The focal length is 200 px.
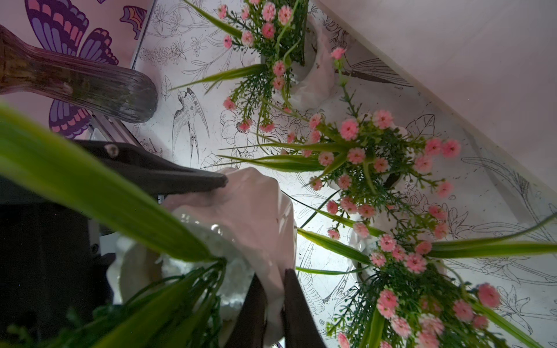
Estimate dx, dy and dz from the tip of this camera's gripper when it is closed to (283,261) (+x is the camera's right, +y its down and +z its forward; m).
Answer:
(0.005, -0.009, 0.000)

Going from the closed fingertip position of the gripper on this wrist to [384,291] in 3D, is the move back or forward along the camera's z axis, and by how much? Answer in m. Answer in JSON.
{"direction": "forward", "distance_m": 0.030}

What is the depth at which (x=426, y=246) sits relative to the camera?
0.132m

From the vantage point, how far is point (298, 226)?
1.017 feet

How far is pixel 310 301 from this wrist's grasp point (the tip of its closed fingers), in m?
0.264

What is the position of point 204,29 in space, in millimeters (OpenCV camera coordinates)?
(-129, -251, 371)

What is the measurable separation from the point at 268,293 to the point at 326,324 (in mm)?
293

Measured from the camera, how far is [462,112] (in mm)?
174

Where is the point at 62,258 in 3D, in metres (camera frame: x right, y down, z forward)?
(-0.098, 0.038, 0.091)

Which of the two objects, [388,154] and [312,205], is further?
[312,205]

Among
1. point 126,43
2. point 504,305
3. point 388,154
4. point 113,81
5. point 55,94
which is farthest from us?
point 126,43

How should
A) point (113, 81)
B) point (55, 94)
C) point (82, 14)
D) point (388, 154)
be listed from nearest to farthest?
point (388, 154) → point (55, 94) → point (113, 81) → point (82, 14)

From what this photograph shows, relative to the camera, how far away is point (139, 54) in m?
0.453

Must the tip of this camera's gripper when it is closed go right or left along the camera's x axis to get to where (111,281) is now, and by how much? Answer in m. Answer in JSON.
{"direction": "left", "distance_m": 0.080}

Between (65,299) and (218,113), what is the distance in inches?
12.50

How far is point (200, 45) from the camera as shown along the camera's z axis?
378mm

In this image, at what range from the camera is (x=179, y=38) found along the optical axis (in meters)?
0.400

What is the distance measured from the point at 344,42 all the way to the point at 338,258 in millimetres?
288

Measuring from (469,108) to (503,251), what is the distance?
115 millimetres

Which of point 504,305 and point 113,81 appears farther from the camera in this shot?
point 113,81

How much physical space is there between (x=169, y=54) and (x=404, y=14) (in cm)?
42.3

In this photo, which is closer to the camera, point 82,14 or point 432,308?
point 432,308

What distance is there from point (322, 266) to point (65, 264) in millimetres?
286

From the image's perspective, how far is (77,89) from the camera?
0.327 m

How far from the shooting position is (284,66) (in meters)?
0.161

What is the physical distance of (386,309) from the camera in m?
0.126

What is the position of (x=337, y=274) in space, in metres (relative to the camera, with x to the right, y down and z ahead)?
(0.095, 0.142, 0.288)
